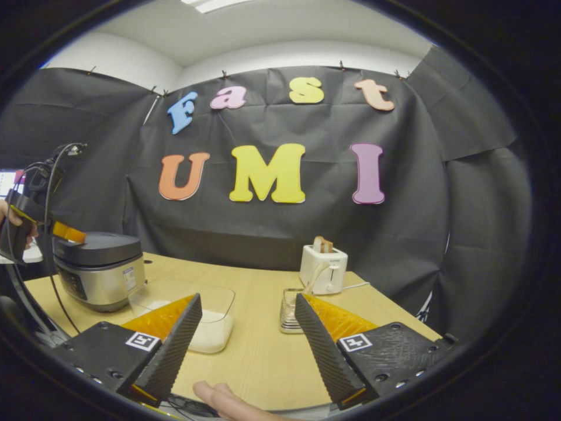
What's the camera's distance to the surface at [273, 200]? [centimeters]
Its depth is about 85.4 centimeters.

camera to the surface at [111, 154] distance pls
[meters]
Close to 0.740 meters.

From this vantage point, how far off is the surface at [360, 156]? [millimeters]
Its depth is about 794 millimeters.

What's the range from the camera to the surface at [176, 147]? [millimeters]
Approximately 966 millimeters.

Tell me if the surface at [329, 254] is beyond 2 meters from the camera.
nope

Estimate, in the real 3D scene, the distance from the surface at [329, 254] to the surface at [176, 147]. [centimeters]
Somewhere around 103.1 centimeters.

